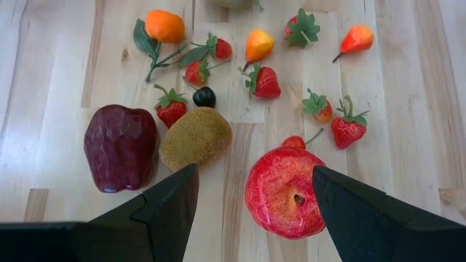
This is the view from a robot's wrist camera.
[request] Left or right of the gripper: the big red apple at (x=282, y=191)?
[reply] Right, that's it.
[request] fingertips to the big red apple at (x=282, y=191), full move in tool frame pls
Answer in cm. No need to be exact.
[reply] In gripper coordinates, the offset from the fingertips to the big red apple at (x=282, y=191) is 3 centimetres right, 5 centimetres down and 6 centimetres forward.
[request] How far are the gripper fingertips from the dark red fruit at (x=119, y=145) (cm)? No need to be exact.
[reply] Close to 15 centimetres.
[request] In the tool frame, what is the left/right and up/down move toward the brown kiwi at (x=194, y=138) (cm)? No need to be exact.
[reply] To line the gripper up with the brown kiwi at (x=194, y=138) in its own frame, it should move 5 centimetres left and 2 centimetres down.
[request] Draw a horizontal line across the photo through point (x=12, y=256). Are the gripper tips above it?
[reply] Yes.
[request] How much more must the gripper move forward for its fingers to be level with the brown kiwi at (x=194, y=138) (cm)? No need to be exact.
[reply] Roughly 10 centimetres ahead of the tips.
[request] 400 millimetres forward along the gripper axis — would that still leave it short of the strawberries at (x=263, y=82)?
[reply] no
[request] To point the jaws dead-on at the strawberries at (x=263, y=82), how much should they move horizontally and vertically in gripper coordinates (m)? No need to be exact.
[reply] To line the gripper up with the strawberries at (x=263, y=82) in its own frame, it should move 0.02 metres right and 0.02 metres up.
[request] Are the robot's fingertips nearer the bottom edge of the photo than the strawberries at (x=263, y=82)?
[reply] Yes.
